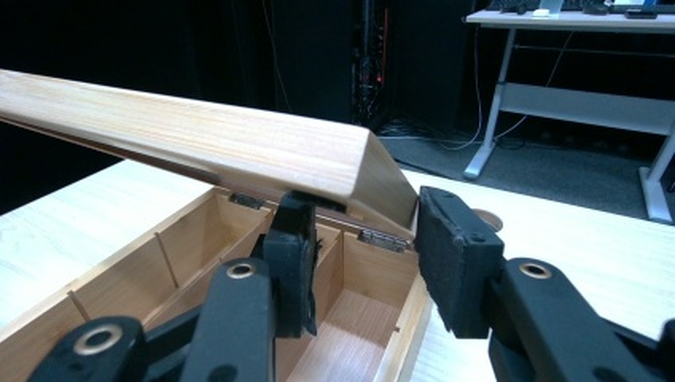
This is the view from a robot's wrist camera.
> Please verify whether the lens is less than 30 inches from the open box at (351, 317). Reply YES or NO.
YES.
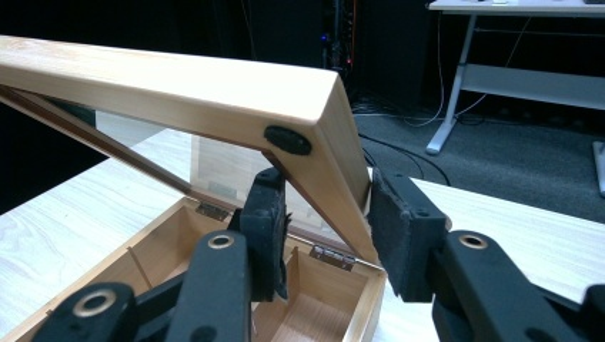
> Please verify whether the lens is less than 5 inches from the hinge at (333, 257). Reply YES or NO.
NO.
